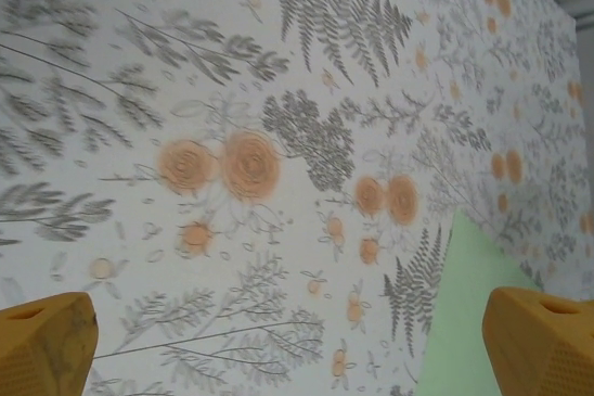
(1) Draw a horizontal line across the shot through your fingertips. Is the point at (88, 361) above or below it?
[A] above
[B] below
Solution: [B] below
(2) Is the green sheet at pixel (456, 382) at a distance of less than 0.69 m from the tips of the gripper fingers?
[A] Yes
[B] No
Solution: [A] Yes
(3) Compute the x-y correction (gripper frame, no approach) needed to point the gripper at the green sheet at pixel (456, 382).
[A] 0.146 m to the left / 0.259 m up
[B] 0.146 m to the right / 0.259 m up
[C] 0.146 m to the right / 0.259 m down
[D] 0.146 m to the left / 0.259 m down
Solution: [C] 0.146 m to the right / 0.259 m down
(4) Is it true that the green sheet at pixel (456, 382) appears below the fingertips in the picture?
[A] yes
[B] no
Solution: [A] yes
